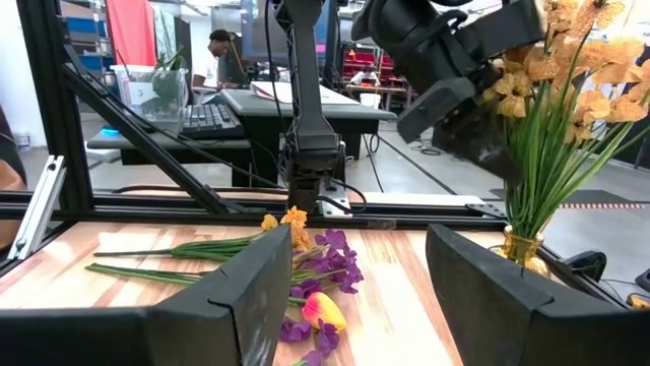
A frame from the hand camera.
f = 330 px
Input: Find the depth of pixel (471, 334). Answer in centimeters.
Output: 7.8 cm
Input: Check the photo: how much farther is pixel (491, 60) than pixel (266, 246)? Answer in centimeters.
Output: 18.9 cm
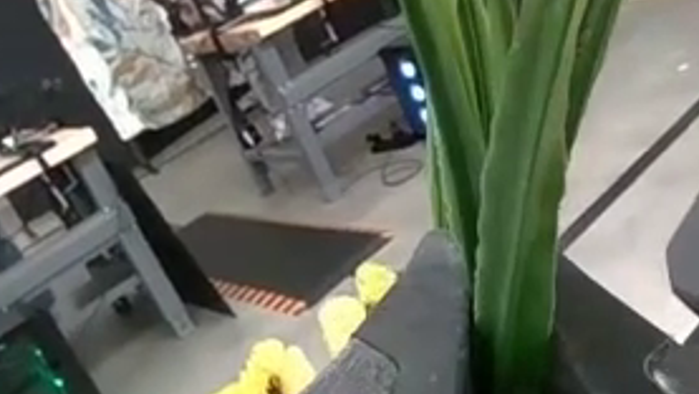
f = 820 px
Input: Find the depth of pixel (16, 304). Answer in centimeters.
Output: 280.6 cm
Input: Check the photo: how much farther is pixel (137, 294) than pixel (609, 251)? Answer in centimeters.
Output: 93.2 cm
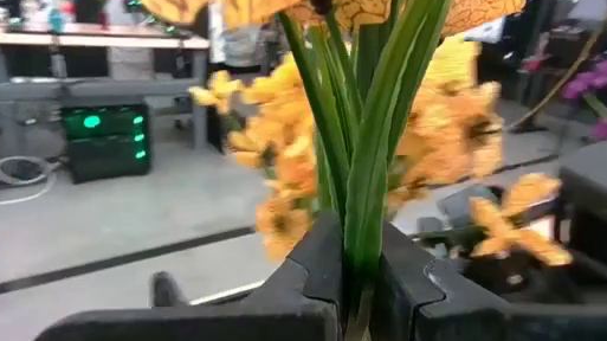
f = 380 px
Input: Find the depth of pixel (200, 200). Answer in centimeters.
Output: 248.8 cm
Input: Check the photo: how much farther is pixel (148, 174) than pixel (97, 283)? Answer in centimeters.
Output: 96.0 cm
